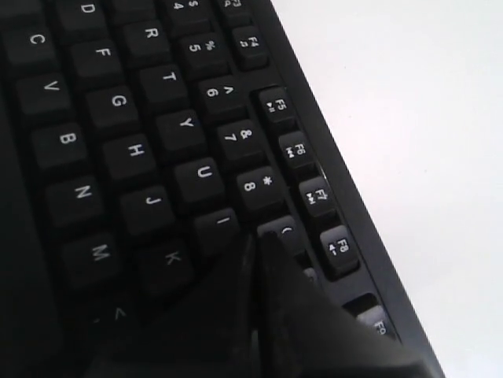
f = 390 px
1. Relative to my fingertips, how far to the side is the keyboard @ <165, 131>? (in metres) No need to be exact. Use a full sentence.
The lateral shift required before the jaws line up with the keyboard @ <165, 131> is 0.03 metres left.
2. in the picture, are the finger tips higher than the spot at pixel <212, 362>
Yes.
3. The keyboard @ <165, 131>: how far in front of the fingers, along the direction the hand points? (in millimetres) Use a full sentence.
Looking down the gripper's axis, the fingertips are behind the keyboard @ <165, 131> by 29 millimetres.
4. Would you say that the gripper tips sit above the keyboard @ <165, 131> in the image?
No.
